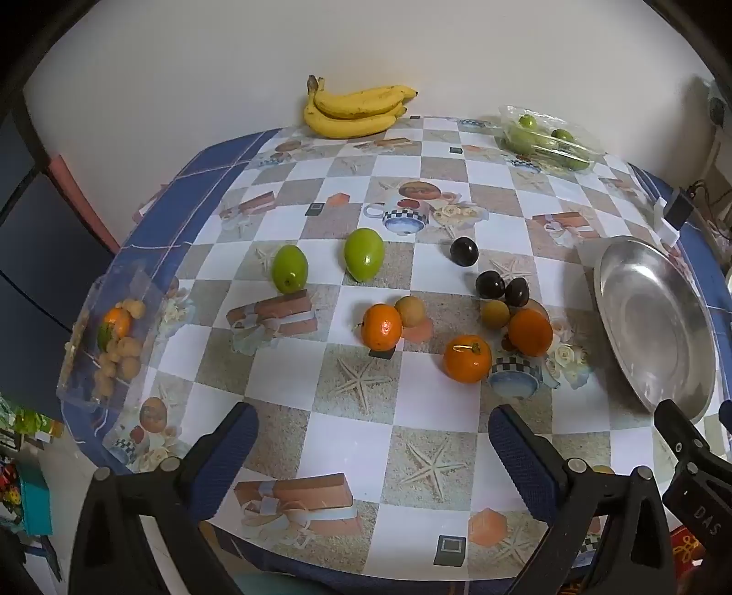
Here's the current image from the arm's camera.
**Printed on a clear overhead transparency and flipped over, which side of the green oval fruit at (291, 263) would the orange at (469, 358) show up on, right or left?**
Left.

**If the arm on the image's right takes whichever of the two is further right, which does it take, the green oval fruit at (291, 263) or the orange at (469, 358)?**
The orange.

